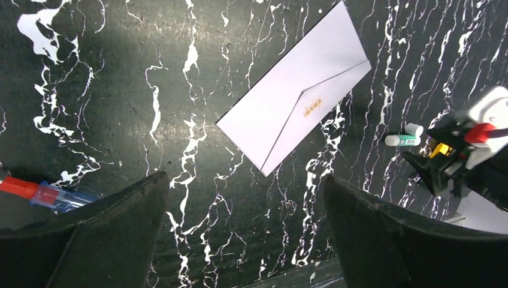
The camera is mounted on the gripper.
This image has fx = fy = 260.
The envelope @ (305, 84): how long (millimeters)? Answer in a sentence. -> The true length of the envelope @ (305, 84), not its pixel size, is 220 millimeters.
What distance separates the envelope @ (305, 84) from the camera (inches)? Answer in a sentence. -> The envelope @ (305, 84) appears at a camera distance of 13.3 inches.
